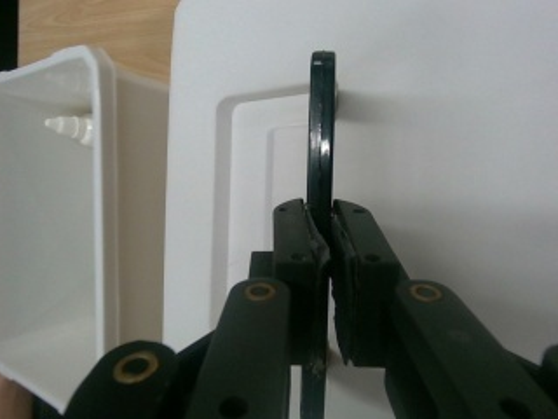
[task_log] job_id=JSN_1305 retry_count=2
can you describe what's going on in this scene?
a black gripper is holding a thin, dark object upright over a white surface with a recessed shape in it. to the left there's a white bin with a small white nozzle-like tip showing inside, and a bit of wood-look surface is visible at the top left.
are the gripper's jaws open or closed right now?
they're closed around a thin, dark object.
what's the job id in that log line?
the job id is JSN_1305.
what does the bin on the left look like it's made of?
it looks like it's made of white plastic.
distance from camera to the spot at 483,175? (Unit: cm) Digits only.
14.6
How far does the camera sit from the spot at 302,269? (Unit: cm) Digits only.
7.8
